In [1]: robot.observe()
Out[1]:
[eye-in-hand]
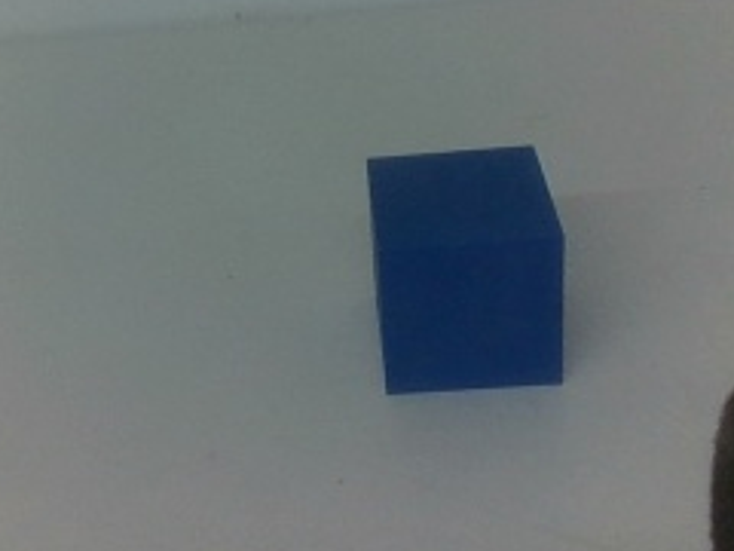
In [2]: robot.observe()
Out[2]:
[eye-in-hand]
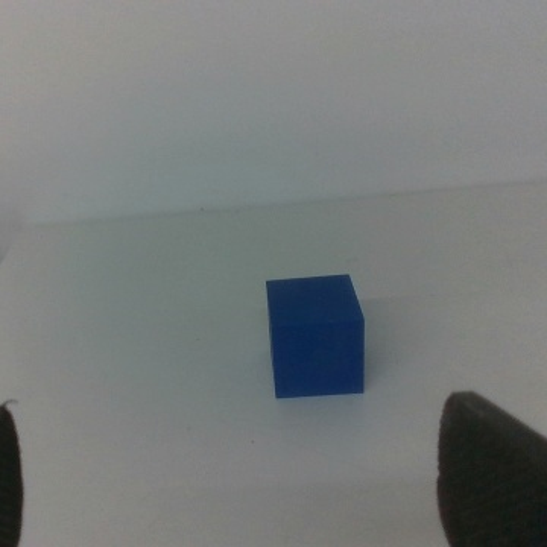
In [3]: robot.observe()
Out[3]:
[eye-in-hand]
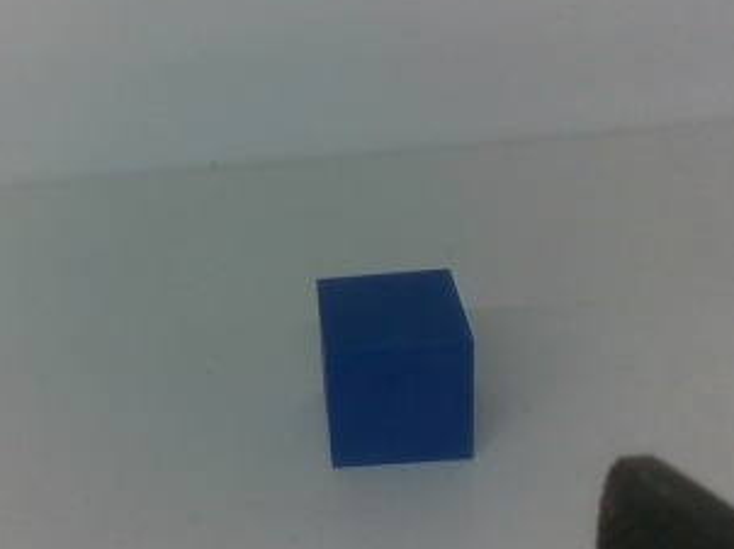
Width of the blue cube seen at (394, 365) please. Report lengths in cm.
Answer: 5 cm
